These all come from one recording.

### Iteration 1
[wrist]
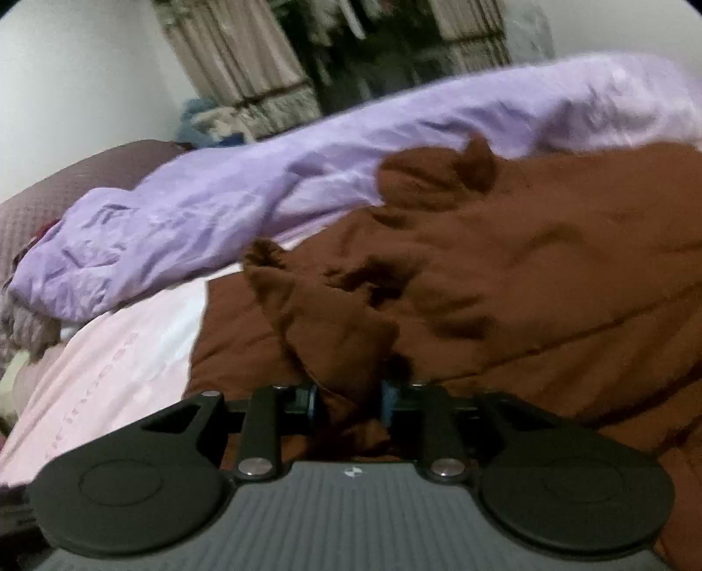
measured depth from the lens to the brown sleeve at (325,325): 0.126 m.
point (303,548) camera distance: 0.037 m.
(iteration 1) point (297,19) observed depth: 2.117 m.
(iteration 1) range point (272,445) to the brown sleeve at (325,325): 0.065 m.

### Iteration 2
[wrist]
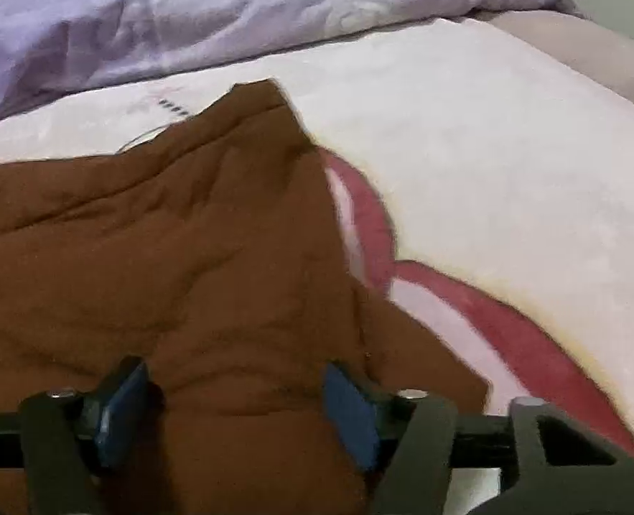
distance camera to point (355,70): 0.453 m.
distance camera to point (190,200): 0.214 m.

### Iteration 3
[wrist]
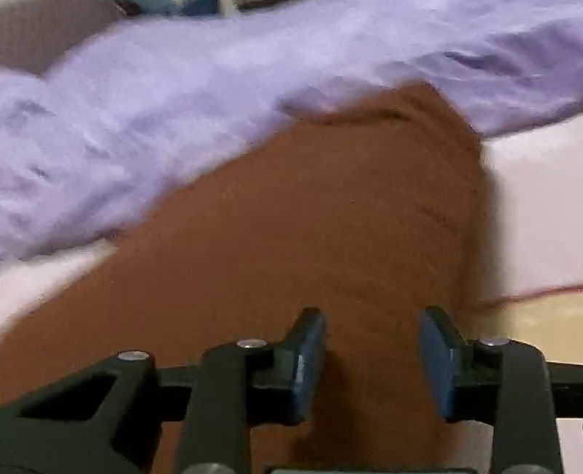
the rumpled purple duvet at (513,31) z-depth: 0.516 m.
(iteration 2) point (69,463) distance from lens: 0.069 m.
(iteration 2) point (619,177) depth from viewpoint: 0.309 m.

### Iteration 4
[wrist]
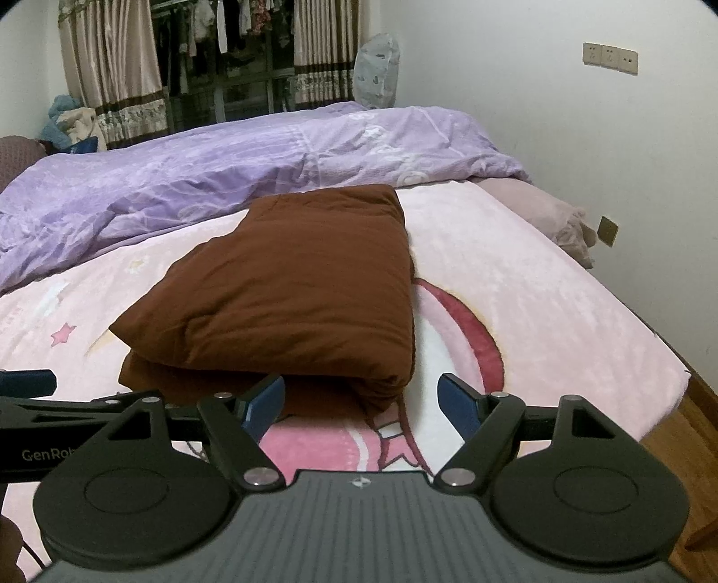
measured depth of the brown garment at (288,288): 0.276 m.
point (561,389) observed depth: 0.290 m.
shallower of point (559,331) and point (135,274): Point (559,331).
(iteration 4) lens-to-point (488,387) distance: 0.301 m.
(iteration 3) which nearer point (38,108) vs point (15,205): Point (15,205).
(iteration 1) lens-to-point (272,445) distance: 0.065 m.
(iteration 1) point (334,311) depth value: 0.125 m.
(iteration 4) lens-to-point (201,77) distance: 2.544 m.
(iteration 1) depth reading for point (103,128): 1.410 m.
